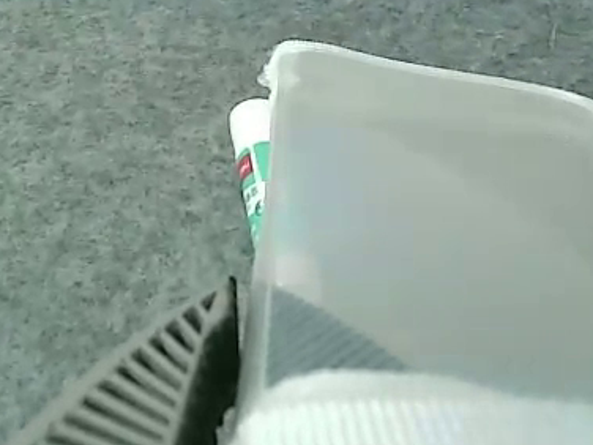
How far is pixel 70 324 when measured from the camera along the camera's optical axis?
248 mm

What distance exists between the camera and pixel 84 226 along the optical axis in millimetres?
272

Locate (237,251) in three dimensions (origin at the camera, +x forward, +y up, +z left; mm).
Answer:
(261, -11, 22)

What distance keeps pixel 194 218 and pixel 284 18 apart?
0.418 feet

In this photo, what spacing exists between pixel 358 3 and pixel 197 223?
152 mm

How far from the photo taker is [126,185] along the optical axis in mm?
283

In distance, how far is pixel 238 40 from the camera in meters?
0.336

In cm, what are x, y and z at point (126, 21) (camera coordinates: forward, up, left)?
(34.8, 9.9, 8.4)

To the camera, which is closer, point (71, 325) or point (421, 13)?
point (71, 325)

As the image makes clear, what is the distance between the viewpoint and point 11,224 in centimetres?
27.4

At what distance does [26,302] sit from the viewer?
0.253m

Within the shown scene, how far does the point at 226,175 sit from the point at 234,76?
0.060 m

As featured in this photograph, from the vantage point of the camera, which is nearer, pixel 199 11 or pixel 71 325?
pixel 71 325

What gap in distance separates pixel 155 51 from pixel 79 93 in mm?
41

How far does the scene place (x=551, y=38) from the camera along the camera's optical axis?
0.328 metres

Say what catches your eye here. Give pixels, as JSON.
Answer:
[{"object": "pouch", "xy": [518, 258]}]

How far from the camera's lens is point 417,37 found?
333 mm
